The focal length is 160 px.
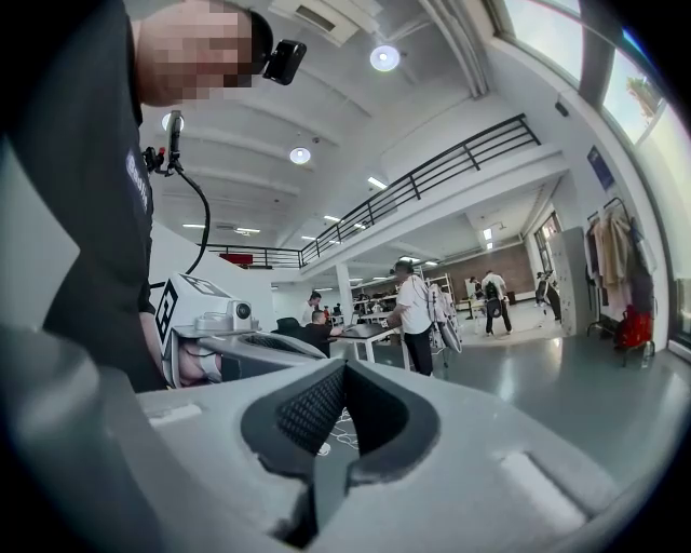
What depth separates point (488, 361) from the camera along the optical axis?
1.71m

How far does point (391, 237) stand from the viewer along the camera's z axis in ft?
11.01

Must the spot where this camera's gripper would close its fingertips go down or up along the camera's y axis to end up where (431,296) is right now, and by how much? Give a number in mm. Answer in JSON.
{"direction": "down", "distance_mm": 173}

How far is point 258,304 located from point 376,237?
3225mm

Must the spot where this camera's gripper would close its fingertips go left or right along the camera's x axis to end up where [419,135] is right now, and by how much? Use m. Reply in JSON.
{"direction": "right", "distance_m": 1.686}

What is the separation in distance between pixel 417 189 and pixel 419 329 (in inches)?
111.48

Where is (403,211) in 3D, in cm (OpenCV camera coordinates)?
(111.9, -129.4, 301.3)

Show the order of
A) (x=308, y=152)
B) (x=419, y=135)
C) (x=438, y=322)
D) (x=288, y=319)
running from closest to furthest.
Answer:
1. (x=438, y=322)
2. (x=288, y=319)
3. (x=419, y=135)
4. (x=308, y=152)

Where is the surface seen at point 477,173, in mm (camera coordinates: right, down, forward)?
(2062, -1625, 1900)

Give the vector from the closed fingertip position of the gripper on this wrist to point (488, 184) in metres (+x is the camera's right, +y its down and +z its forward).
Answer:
(2.205, -1.485, 1.742)

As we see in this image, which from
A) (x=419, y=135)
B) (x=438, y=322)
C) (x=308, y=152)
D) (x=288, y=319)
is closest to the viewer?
(x=438, y=322)

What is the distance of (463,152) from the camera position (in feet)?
7.08

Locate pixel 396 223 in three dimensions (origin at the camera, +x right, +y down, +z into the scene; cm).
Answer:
(103.0, -110.1, 319.5)

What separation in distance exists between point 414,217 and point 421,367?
2.58 m

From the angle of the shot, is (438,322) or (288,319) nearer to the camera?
(438,322)

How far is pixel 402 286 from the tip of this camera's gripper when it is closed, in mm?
1843

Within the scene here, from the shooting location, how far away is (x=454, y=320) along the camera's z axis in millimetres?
2985

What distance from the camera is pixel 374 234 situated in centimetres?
365.0

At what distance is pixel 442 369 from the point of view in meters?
1.90

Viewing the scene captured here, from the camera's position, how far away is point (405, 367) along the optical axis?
2077mm

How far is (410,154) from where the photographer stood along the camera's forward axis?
314.1cm

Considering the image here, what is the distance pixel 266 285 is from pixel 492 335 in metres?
5.71

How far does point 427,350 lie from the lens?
1.73m

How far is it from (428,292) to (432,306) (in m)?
0.17

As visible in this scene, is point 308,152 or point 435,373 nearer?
point 435,373

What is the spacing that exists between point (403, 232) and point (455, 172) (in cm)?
155.9
